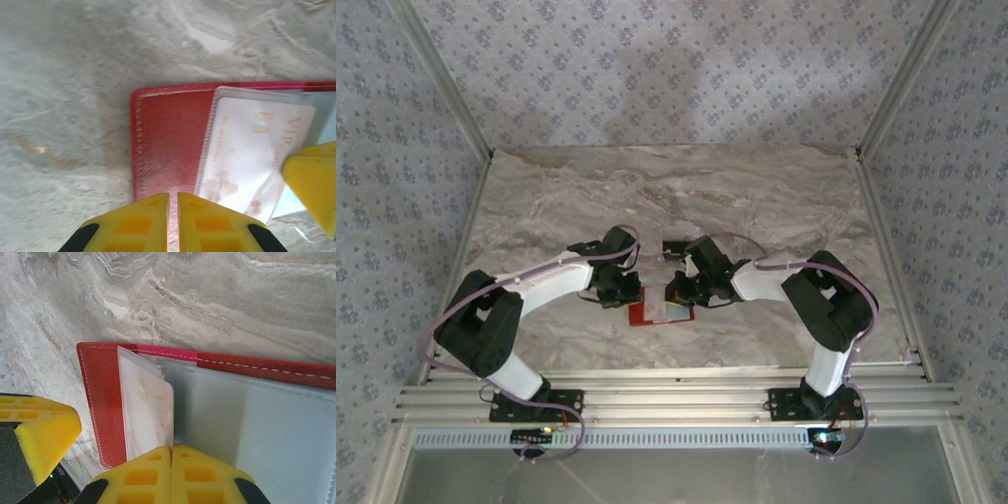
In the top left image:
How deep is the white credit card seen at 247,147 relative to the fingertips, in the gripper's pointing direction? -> Measured along the approach axis, the fingertips are short of the white credit card seen at 247,147 by 3.2cm.
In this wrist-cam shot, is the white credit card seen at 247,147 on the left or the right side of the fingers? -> The white credit card seen at 247,147 is positioned to the gripper's right.
